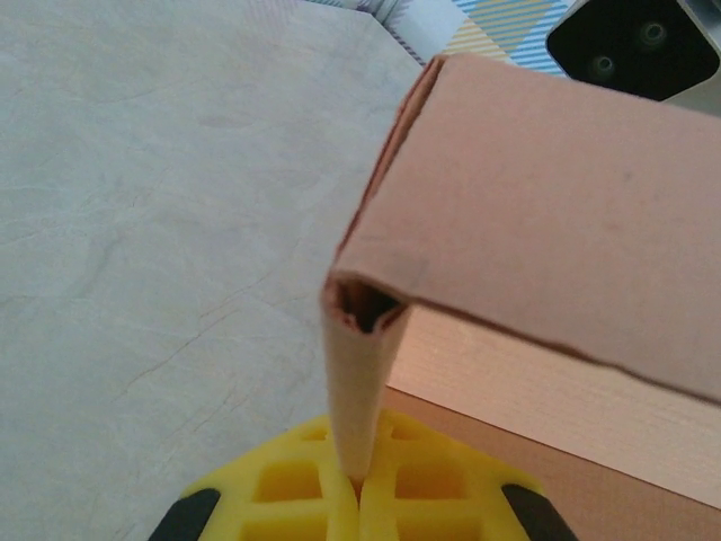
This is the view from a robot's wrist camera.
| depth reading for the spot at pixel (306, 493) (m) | 0.071 |
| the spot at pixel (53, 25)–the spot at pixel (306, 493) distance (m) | 0.338 |
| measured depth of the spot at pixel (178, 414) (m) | 0.182 |
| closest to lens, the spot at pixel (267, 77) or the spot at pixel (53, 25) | spot at pixel (53, 25) |
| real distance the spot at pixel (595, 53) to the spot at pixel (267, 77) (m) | 0.296 |
